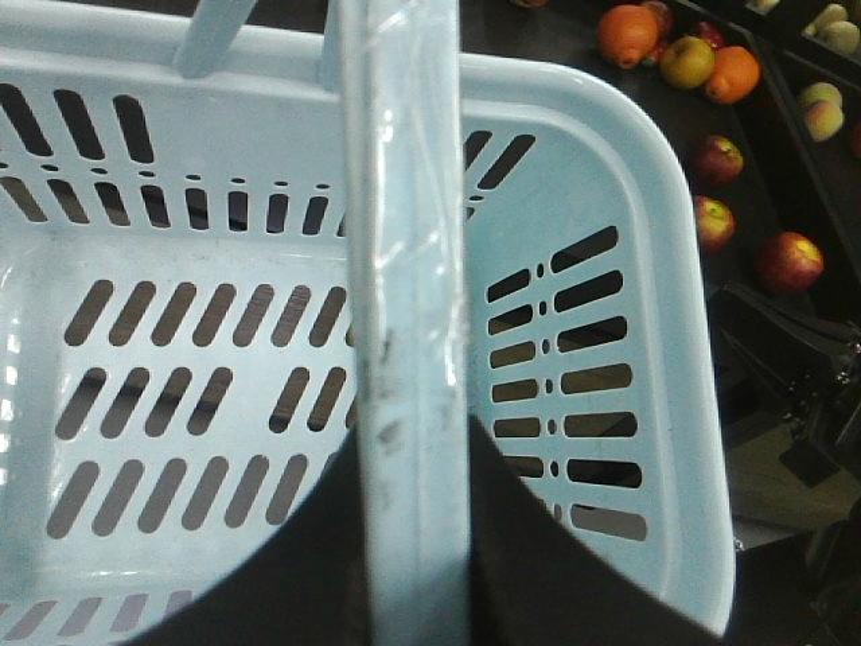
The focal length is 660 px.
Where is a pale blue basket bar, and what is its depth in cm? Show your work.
Location: (405, 269)
Endpoints: (351, 324), (465, 321)
Size in pixels = √((465 − 351)² + (324 − 321)²) = 114 px
Actual size ≈ 1.4 cm
Depth = focal length × actual size / size in pixels = 660 × 1.4 / 114 = 8.1 cm
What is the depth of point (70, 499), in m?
0.280
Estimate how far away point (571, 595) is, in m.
0.065
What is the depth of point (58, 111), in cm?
20.7
